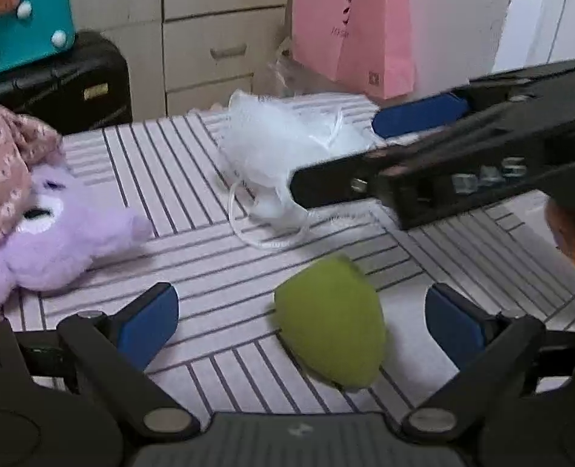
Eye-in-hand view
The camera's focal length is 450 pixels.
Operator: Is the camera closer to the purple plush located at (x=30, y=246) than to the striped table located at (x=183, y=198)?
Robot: yep
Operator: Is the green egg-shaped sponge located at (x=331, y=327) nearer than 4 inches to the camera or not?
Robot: nope
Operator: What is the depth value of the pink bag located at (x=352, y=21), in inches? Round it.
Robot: 31
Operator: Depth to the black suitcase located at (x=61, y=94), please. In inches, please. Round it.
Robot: 27
